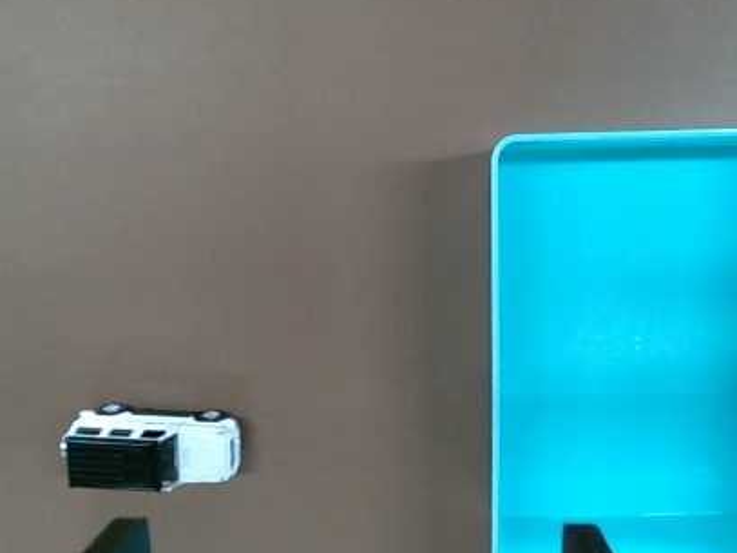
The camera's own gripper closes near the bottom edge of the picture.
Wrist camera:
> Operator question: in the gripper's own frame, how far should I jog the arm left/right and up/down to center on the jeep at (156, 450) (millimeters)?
Shift 170 mm to the left and 105 mm down.
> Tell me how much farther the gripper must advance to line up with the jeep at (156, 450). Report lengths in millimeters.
340 mm in the pointing direction.
